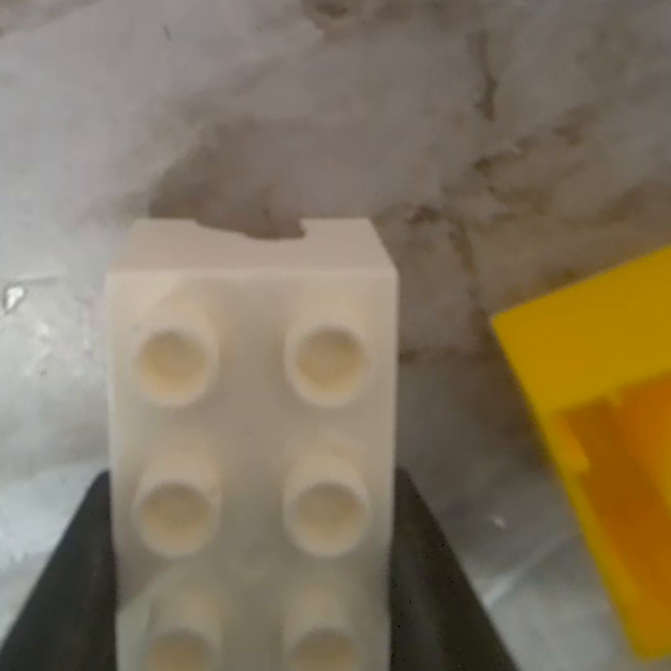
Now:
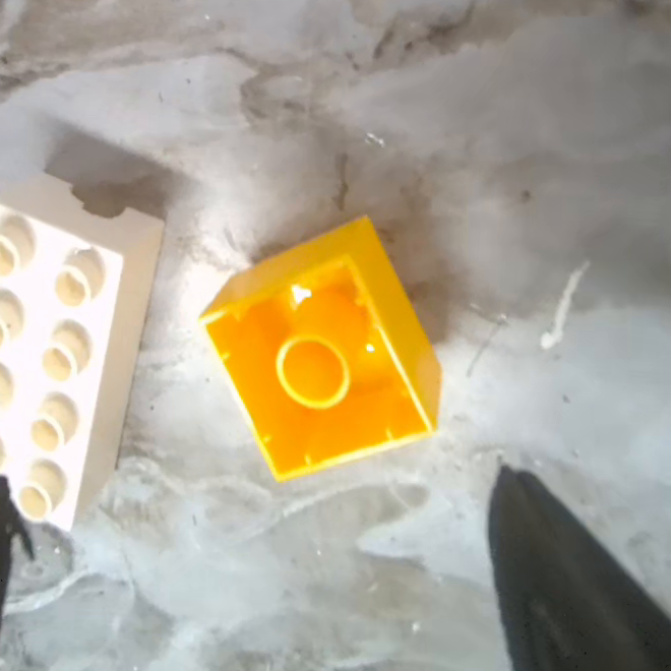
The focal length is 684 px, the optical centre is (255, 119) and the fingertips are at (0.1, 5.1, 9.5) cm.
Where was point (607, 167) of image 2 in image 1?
out of view
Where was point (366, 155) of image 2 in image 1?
[515, 22]
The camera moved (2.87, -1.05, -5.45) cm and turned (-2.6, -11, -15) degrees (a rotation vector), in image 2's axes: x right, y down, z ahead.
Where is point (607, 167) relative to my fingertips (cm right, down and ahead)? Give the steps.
Match in image 1: out of view, so can't triangulate
Depth by eye ~ 11.9 cm
Right of the camera = (x - centre x) * depth / focal length = (607 - 255) * 11.9 / 684 = 6.1 cm
Down from the camera = (y - centre y) * depth / focal length = (167 - 119) * 11.9 / 684 = 0.8 cm
Offset = (right, down, depth) - fingertips = (6.1, 0.8, 11.9) - (0.1, 5.1, 9.5) = (6.0, -4.3, 2.4) cm
Between the fingers? no
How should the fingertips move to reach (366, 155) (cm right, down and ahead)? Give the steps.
Match in image 1: (515, 22)
Lens distortion: small
Corrected for the turn = (515, 22) rotated by (2.6, 11, 15) degrees = (703, 76)
Parallax in x = 703 - 366 = 337 px
Pixels from centre = 703 - 255 = 448 px
Depth = (focal length * move right - pixels from centre * move ahead) / parallax = (684 * 2.87 - 448 * (-5.45)) / 337 = (1963.08 - (-2441.6)) / 337 = 4404.68 / 337 = 13.1 cm
Right of the camera = (x - centre x) * depth / focal length = (366 - 255) * 13.1 / 684 = 2.1 cm
Down from the camera = (y - centre y) * depth / focal length = (155 - 119) * 13.1 / 684 = 0.7 cm
Offset = (right, down, depth) - fingertips = (2.1, 0.7, 13.1) - (0.1, 5.1, 9.5) = (2.0, -4.4, 3.6) cm
Between the fingers? no
